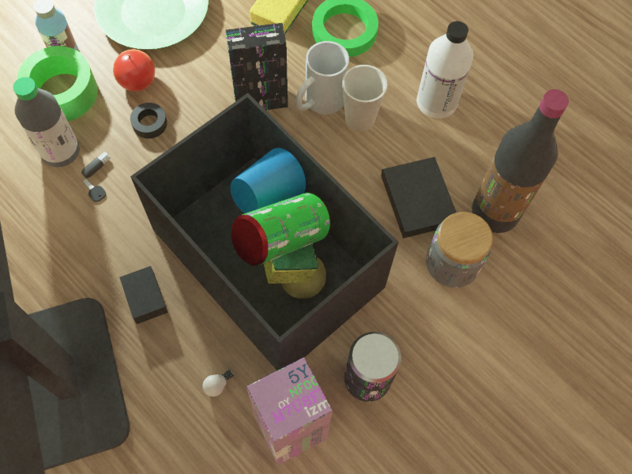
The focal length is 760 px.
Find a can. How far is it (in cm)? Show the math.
Location: (280, 228)
Opposite edges: (233, 245), (328, 212)
Span in the image = sqrt((328 - 233)^2 + (245 - 212)^2) = 101 px
Physical span ≈ 13.2 cm
Depth = focal length * physical span / span in the image = 760 * 13.2 / 101 = 99.3 cm
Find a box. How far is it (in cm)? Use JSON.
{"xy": [291, 410], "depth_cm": 85.0}
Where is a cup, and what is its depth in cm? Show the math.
Location: (268, 181)
Opposite edges: (231, 190), (300, 167)
Span in the image = sqrt((300 - 231)^2 + (190 - 167)^2) = 73 px
Physical span ≈ 10.0 cm
Depth = focal length * physical span / span in the image = 760 * 10.0 / 73 = 104.1 cm
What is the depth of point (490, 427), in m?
1.04
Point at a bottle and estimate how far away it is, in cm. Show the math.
Location: (53, 25)
Opposite edges: (39, 32), (66, 21)
Span in the image = sqrt((66 - 39)^2 + (32 - 21)^2) = 29 px
Physical span ≈ 4.6 cm
Depth = focal length * physical span / span in the image = 760 * 4.6 / 29 = 120.6 cm
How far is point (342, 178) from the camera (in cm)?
119.5
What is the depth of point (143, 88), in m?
1.23
